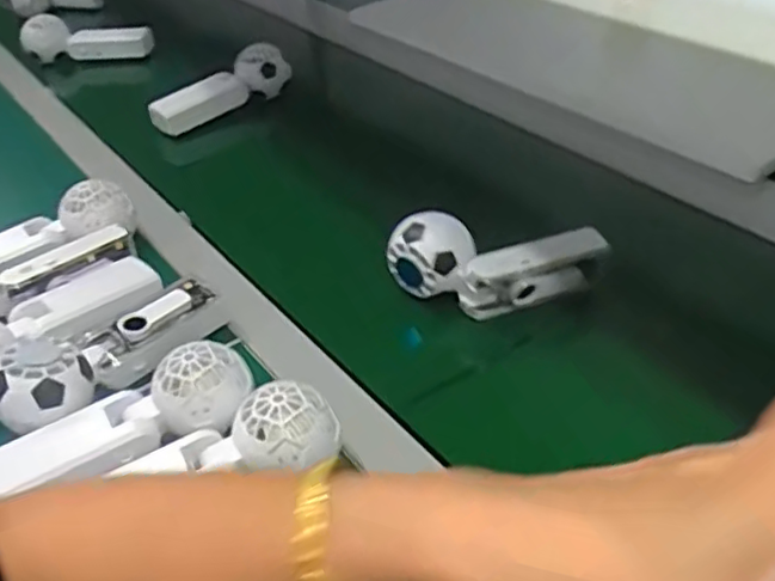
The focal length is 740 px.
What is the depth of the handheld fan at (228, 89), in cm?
84.2
